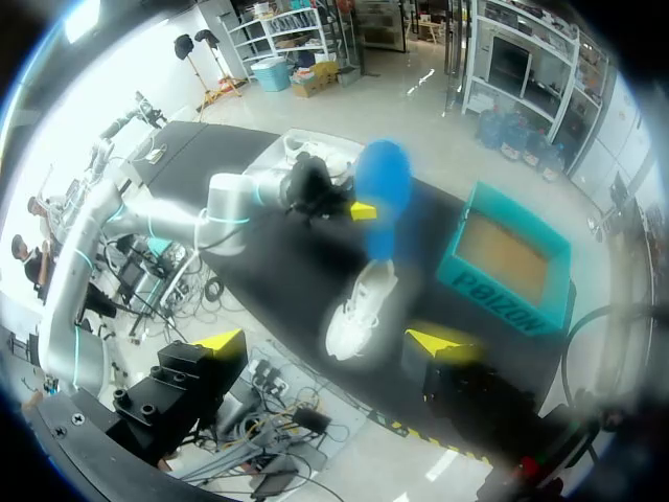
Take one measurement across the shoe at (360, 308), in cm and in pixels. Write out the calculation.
Physical size ≈ 8.6 cm
Edges: (346, 301), (378, 317)
Size in pixels = √((378 − 346)² + (317 − 301)²) = 36 px
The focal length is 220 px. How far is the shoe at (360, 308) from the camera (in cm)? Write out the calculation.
Distance from the camera = focal length × physical size / size in pixels = 220 × 8.6 / 36 = 52.6 cm
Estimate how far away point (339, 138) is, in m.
0.749
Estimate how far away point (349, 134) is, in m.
2.100
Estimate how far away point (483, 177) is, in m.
1.581
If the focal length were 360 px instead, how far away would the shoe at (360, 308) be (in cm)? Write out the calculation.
Distance from the camera = focal length × physical size / size in pixels = 360 × 8.6 / 36 = 86.0 cm
